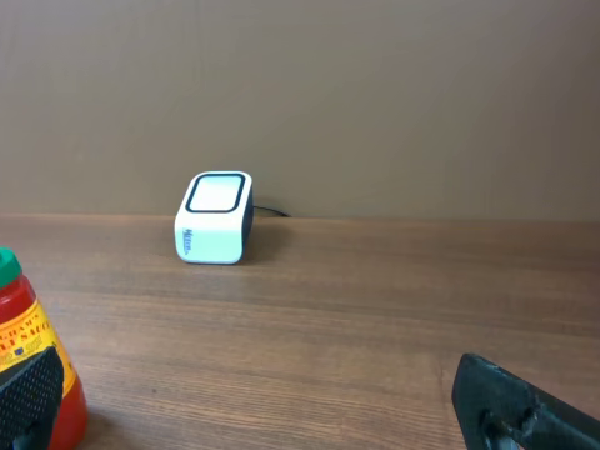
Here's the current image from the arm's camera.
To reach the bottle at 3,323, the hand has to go left.
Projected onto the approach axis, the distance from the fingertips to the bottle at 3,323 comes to 11.9 cm.
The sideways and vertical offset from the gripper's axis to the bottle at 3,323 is 15.2 cm to the left and 8.1 cm down.
